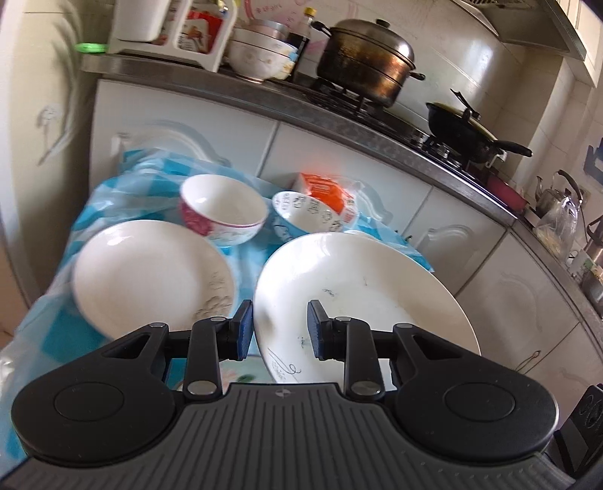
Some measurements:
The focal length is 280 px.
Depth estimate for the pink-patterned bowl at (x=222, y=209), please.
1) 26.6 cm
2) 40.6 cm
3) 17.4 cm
2

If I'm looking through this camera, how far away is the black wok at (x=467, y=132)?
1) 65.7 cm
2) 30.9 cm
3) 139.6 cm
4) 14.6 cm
1

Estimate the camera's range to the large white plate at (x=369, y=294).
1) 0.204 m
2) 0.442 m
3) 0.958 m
1

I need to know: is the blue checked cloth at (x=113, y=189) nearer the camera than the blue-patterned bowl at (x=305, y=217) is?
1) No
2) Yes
2

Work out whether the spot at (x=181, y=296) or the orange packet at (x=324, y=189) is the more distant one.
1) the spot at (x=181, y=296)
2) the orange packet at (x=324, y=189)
2

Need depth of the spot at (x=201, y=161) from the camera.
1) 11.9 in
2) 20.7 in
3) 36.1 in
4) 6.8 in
2

